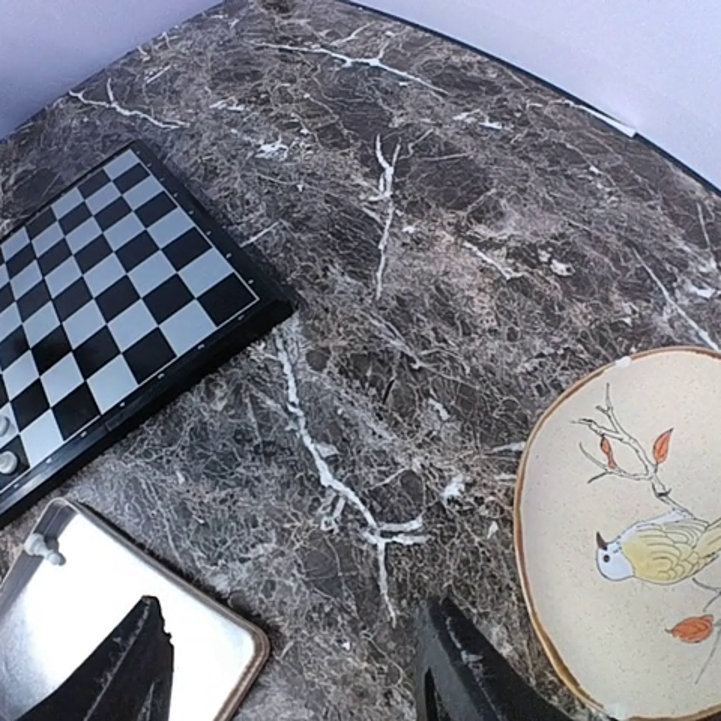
fingers -> the metal tray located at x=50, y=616: lateral, vertical, depth, in cm? left: 15.3, then down: 17.6, then forward: 11.5
Fingers closer to the pawn located at x=36, y=547 or the board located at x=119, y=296? pawn
The distance from the gripper fingertips to the round plate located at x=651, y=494 is what, in cm? Leave out the unit. 22.7
